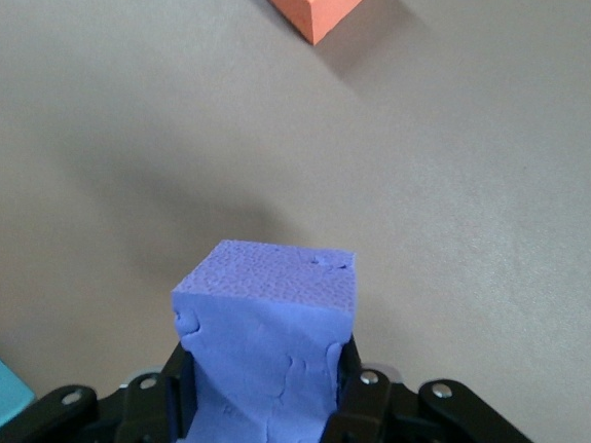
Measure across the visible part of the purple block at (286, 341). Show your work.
True span ≈ 5.3 cm
Edge pixels: (182, 341), (346, 341)
Span in the image = 346 − 182 = 164 px
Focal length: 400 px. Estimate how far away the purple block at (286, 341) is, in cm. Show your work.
Distance = focal length × true span / span in the image = 400 × 5.3 / 164 = 12.9 cm
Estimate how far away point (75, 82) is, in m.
0.27
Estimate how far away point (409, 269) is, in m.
0.26
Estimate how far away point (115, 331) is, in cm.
27.2
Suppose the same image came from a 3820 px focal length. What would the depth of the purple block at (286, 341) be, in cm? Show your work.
Distance = focal length × true span / span in the image = 3820 × 5.3 / 164 = 123.5 cm
